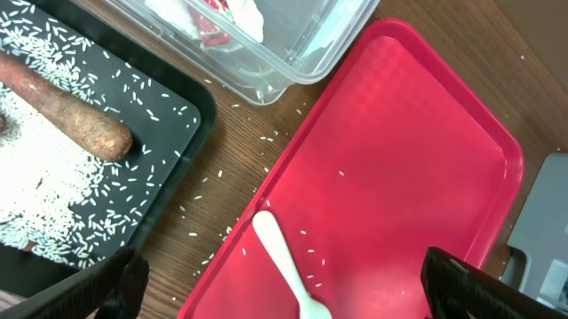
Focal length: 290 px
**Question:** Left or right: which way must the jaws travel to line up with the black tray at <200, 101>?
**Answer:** It's left for the black tray at <200, 101>.

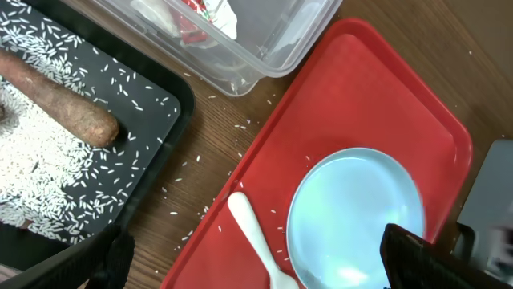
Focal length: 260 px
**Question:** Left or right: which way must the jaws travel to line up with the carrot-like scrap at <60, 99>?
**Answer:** It's left for the carrot-like scrap at <60, 99>.

